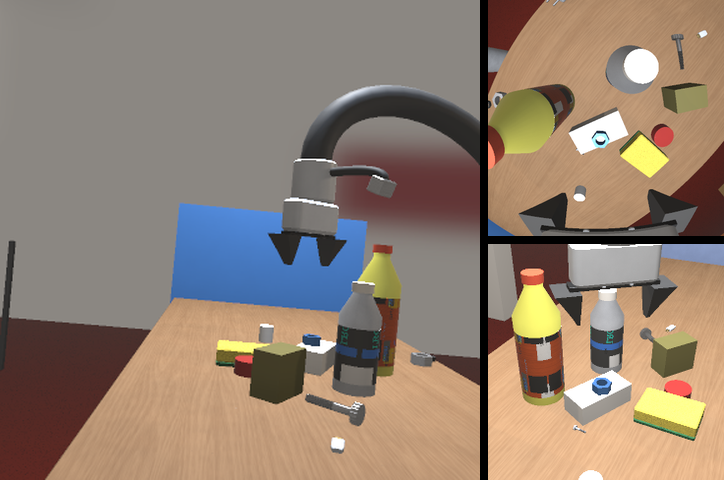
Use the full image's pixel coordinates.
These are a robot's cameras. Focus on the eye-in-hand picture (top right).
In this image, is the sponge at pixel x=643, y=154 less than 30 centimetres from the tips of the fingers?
Yes.
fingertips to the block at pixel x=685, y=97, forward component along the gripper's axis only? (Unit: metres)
~0.100 metres.
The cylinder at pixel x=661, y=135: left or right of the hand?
Right.
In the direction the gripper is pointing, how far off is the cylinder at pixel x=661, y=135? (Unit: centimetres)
~13.7 centimetres.
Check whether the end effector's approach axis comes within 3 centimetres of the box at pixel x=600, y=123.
No.
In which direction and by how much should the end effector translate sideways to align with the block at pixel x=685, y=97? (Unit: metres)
Right 0.128 metres.
